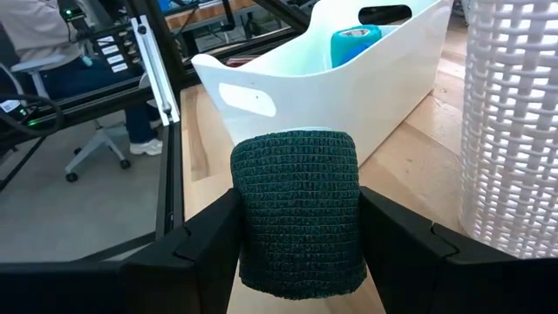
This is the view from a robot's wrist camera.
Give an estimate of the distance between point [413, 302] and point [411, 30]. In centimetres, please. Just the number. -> 16.9
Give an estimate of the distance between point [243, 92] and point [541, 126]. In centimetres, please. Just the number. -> 14.5
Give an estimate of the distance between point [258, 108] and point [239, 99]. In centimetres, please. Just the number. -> 1.8
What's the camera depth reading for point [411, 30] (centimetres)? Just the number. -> 18.0
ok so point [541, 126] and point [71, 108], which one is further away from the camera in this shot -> point [71, 108]
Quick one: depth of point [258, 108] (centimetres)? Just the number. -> 18.4
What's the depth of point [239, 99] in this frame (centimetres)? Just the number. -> 19.3
